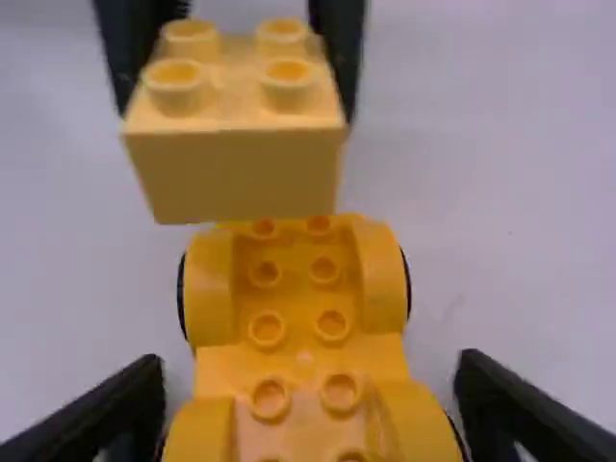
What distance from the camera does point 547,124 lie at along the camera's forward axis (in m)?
0.190

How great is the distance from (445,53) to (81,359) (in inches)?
9.74

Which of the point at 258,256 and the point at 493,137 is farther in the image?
the point at 493,137

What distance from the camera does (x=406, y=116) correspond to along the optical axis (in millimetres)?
191

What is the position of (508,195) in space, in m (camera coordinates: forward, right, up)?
(0.157, 0.084, 0.017)

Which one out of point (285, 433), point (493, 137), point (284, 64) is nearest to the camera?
point (284, 64)

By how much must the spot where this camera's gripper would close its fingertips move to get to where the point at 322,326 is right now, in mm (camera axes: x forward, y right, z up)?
(0, 3, 12)

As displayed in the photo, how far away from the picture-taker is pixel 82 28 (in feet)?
0.806

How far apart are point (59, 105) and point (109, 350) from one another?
0.146m

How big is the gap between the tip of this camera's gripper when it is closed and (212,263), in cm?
3.8

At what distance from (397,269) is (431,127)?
0.387ft

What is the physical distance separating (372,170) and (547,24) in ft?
0.698

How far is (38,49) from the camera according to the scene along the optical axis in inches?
8.95

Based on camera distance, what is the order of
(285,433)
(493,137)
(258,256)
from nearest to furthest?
(285,433) < (258,256) < (493,137)

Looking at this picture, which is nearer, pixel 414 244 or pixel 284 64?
pixel 284 64

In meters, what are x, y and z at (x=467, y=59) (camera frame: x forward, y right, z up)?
(0.231, 0.097, 0.109)

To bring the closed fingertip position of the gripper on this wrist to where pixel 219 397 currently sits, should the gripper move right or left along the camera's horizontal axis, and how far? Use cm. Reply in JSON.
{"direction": "left", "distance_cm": 2.1}

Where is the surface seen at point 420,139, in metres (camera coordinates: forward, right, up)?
(0.179, 0.053, 0.046)

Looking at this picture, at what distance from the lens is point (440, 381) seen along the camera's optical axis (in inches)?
4.30

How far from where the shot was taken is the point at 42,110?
0.619 ft

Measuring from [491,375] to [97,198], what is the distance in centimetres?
15.0

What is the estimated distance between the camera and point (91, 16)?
257mm

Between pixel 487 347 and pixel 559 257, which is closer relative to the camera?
pixel 487 347

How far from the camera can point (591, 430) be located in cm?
5.7

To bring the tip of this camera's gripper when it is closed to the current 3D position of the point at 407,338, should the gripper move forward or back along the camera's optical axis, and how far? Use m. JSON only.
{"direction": "forward", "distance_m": 0.023}

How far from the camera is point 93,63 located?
219mm
